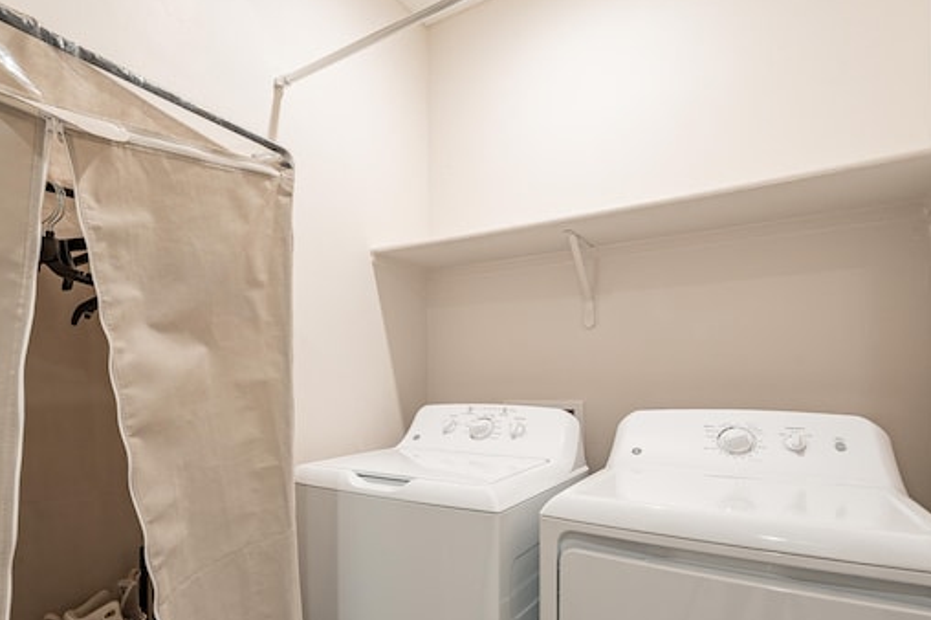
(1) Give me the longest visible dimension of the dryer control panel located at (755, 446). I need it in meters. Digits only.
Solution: 0.67
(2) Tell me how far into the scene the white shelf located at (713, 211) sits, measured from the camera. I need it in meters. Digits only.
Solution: 1.69
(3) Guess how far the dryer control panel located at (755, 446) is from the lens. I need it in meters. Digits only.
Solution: 1.48
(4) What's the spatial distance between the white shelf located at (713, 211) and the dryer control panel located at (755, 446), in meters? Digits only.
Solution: 0.66
